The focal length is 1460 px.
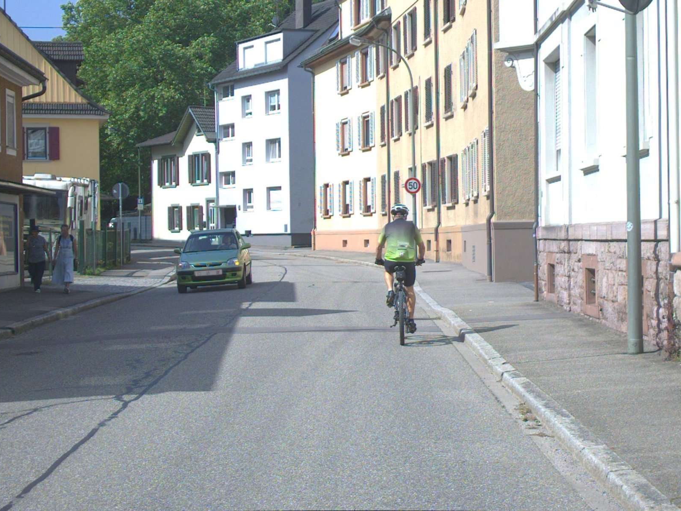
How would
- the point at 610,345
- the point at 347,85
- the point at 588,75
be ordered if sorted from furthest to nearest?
the point at 347,85 → the point at 588,75 → the point at 610,345

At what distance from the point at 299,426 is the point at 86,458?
196 centimetres

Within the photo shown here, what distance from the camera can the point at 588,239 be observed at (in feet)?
67.3

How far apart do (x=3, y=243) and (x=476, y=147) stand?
52.9 ft

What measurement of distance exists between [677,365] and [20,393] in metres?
6.12

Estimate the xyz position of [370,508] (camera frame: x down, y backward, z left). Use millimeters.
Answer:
(1363, -7923, -160)

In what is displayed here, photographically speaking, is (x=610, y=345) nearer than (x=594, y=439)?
No

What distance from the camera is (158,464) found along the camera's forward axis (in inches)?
369

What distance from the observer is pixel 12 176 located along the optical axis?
33.9 m

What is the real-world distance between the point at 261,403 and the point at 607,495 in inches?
183

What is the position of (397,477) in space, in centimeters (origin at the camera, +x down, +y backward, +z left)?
(134, -889, -35)

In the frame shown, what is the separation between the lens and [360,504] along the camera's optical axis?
798 cm

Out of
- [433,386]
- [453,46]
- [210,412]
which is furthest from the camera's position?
[453,46]

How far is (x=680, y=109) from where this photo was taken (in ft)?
45.9

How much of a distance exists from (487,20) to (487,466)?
30827 millimetres

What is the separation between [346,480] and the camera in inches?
347

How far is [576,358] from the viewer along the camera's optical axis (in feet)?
48.8

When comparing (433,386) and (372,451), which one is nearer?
(372,451)

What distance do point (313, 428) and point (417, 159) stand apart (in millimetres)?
45125

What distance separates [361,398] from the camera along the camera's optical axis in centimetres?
1273

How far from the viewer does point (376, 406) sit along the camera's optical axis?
12274mm

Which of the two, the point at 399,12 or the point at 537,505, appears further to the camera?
the point at 399,12

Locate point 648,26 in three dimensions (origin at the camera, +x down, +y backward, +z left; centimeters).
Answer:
(-227, -1453, -307)
